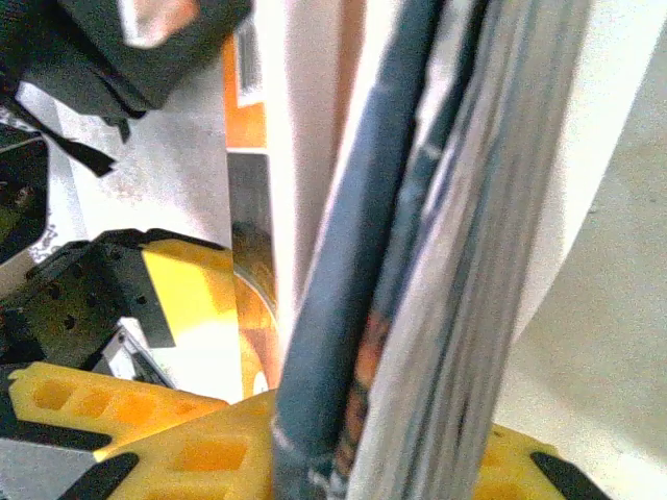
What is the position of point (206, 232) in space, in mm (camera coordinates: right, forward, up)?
(-73, 235, 12)

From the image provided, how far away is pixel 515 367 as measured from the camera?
0.345 feet

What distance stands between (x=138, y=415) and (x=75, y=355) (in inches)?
2.76

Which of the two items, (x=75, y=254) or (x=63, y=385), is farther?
(x=75, y=254)

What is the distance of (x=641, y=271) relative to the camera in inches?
3.09

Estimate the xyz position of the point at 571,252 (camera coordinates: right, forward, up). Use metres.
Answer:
(0.051, 0.088, 0.000)

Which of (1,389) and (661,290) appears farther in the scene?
(1,389)

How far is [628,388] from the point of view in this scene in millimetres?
85

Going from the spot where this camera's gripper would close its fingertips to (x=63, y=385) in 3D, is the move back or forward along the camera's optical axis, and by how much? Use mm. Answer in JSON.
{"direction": "forward", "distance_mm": 27}

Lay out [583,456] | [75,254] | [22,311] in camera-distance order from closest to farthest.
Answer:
[583,456] → [22,311] → [75,254]

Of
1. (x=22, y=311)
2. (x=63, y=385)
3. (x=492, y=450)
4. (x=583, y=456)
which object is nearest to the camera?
(x=492, y=450)

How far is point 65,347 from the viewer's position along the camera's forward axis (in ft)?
0.538

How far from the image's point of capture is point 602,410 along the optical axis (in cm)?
9.0

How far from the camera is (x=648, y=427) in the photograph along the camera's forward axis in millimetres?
84

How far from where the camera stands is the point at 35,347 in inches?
5.97

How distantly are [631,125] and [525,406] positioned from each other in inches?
2.78

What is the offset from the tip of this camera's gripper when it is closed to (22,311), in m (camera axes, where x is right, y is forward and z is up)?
(-0.112, 0.051, 0.015)

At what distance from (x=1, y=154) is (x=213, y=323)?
0.111m

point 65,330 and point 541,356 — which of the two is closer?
point 541,356

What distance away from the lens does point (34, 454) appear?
10.3cm

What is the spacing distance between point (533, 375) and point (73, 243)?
20.3 centimetres

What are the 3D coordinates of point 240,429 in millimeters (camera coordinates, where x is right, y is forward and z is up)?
(-16, 72, -31)

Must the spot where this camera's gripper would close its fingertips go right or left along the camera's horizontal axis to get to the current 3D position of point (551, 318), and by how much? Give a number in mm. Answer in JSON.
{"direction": "right", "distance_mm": 50}

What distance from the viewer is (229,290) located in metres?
0.196

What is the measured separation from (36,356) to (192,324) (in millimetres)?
68

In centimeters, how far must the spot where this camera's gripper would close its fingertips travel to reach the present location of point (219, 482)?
3.9

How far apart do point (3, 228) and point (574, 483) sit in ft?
0.575
